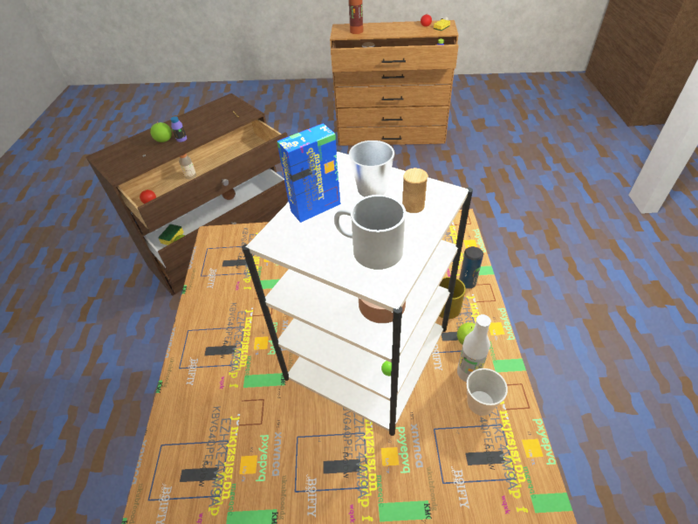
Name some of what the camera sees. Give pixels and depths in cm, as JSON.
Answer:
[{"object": "mug", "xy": [375, 243], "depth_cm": 73.4}, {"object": "bottle", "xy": [475, 348], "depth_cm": 105.8}, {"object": "can", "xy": [471, 266], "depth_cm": 128.9}, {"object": "cylinder", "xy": [414, 190], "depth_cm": 82.9}]

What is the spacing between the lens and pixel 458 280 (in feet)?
4.181

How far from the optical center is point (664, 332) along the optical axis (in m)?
2.003

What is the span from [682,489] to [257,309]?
157.7cm

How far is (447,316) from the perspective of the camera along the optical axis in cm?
121.6

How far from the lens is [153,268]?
89.63 inches

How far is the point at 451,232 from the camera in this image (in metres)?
1.527

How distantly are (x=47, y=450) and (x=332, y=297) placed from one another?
156.7 centimetres

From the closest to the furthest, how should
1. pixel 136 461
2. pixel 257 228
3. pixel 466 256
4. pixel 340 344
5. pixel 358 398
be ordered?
pixel 340 344 → pixel 358 398 → pixel 466 256 → pixel 257 228 → pixel 136 461

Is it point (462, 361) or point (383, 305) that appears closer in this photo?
point (383, 305)

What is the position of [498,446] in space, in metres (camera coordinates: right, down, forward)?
(0.344, 0.424, 1.055)

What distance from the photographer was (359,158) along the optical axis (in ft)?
2.965

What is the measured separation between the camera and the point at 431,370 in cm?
119.3

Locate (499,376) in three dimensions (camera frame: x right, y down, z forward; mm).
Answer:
(354, 270, 1079)

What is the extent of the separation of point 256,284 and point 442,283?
1.946 feet

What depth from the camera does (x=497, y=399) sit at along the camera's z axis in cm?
109.5

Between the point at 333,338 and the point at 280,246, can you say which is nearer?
the point at 280,246

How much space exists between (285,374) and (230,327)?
25.2 centimetres
